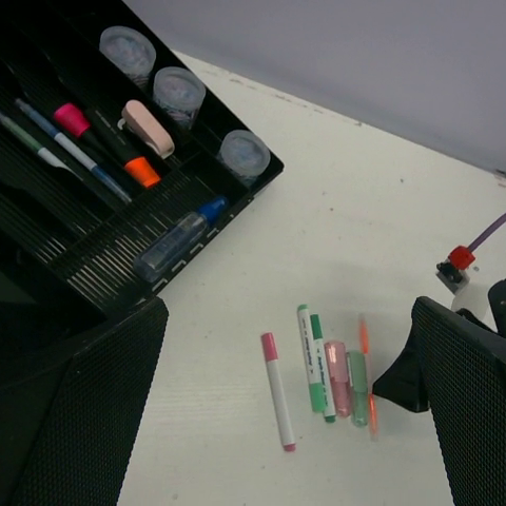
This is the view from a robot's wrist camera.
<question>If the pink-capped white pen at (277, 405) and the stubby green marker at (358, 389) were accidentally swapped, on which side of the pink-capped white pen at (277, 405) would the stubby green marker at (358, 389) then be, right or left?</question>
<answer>Left.</answer>
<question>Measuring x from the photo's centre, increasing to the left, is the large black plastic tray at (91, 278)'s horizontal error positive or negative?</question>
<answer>Positive.</answer>
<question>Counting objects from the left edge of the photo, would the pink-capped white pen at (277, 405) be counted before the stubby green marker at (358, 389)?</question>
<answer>Yes.</answer>
